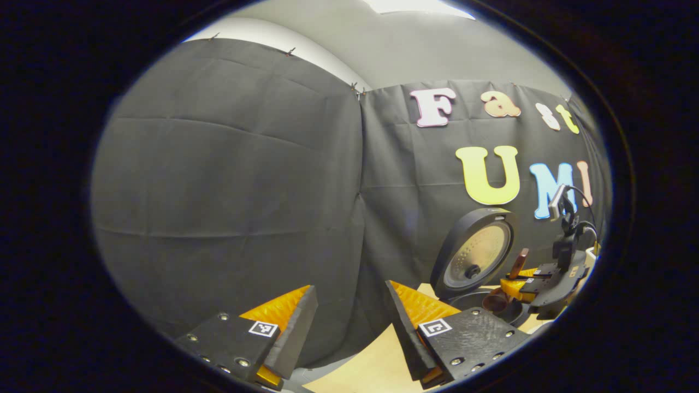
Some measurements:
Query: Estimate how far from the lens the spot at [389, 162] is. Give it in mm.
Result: 937 mm
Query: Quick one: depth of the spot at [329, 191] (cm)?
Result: 80.6 cm
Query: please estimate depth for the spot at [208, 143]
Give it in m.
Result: 0.379 m
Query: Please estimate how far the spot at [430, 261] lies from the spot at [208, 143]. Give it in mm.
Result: 1097 mm
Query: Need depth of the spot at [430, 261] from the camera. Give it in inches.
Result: 30.9 in
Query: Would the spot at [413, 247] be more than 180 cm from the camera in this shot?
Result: No
